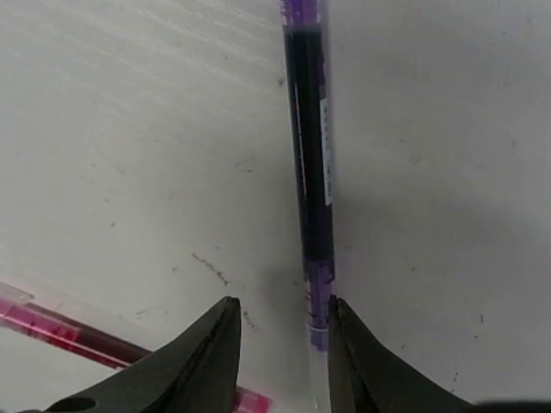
[request] What's the front-to-back distance from the spot at x=542, y=133 to the spot at x=243, y=398, relative to the camera in inches? Answer in a sentence.
[reply] From the viewpoint, the spot at x=243, y=398 is farther than the spot at x=542, y=133 by approximately 3 in.
[request] Is the spot at x=421, y=384 further back in the scene than the spot at x=503, y=103?
[reply] no
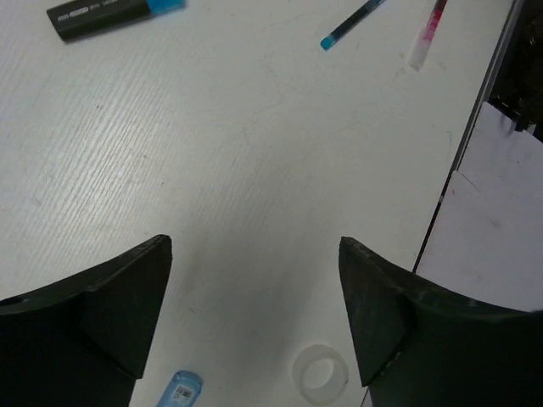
[request] What's the front-to-back distance from the spot at x=488, y=347 to the spot at x=41, y=147, relative to the camera in inches? Answer in a sentence.
[reply] From the viewpoint, the spot at x=41, y=147 is farther than the spot at x=488, y=347 by approximately 8 in.
[request] Is the spot at x=24, y=19 further back in the scene than the spot at x=391, y=78?
[reply] no
